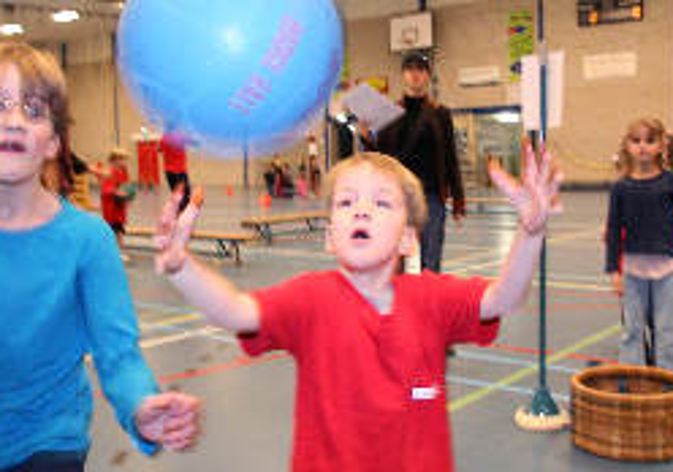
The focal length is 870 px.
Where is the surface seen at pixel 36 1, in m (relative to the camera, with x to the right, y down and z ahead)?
(-10.16, -7.88, 29.71)

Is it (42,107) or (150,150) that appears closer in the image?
(42,107)

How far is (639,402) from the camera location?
4.20m

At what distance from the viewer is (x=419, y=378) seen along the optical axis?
2.00 m

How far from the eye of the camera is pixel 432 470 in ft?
6.55

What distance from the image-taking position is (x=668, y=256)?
5205mm

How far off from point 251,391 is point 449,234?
372 inches

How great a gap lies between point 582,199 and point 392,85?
879 centimetres

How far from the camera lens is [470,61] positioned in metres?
27.4

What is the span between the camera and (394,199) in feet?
6.61

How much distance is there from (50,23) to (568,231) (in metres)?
24.8

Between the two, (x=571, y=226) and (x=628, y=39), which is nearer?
(x=571, y=226)

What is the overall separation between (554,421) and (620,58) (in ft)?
71.0

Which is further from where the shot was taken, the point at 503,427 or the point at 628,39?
the point at 628,39

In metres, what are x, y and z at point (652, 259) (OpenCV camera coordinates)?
(1.87, 0.15, 5.27)

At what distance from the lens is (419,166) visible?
20.5 ft

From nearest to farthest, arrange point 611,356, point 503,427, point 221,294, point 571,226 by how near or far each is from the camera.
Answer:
1. point 221,294
2. point 503,427
3. point 611,356
4. point 571,226

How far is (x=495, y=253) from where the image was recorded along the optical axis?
12.0 meters

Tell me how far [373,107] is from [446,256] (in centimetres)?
820

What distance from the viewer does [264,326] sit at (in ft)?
6.61

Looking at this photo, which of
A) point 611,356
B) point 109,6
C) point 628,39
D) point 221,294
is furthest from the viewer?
point 109,6

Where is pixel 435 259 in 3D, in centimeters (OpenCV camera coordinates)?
(75, 19, 668)

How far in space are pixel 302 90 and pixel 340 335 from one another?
1.88 feet
